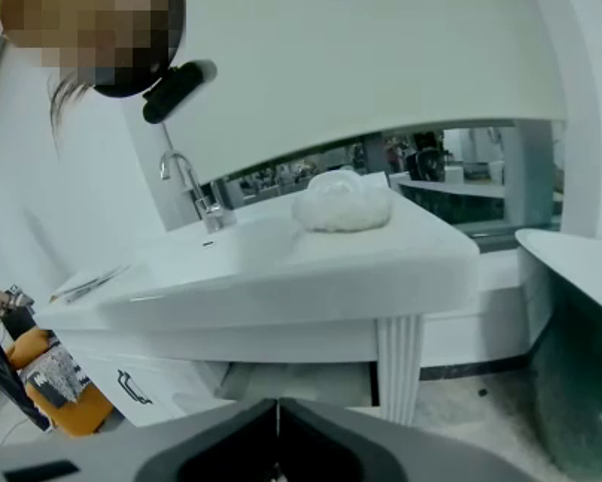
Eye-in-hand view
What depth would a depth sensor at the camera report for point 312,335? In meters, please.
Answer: 0.234
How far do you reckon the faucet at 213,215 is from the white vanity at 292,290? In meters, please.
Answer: 0.556
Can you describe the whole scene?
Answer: A white vanity with a shiny faucet stands in front of a window with a pale blind pulled most of the way down. A white bundle rests on the counter, and something orange with a patterned cloth on it is at the lower left. Dark gripper parts show along the bottom, and a blurred-out head is at the top left.
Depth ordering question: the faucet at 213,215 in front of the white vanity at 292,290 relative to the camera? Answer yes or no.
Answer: No.
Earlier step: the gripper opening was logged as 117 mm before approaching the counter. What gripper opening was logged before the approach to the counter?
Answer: The logged gripper opening was 117 mm.
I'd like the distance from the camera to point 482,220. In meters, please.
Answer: 1.206
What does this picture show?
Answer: It shows a white vanity with a metal faucet and a white bundle on its counter, seen from a low, tilted angle.
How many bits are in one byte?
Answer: Eight bits
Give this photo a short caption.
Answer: White vanity by a window
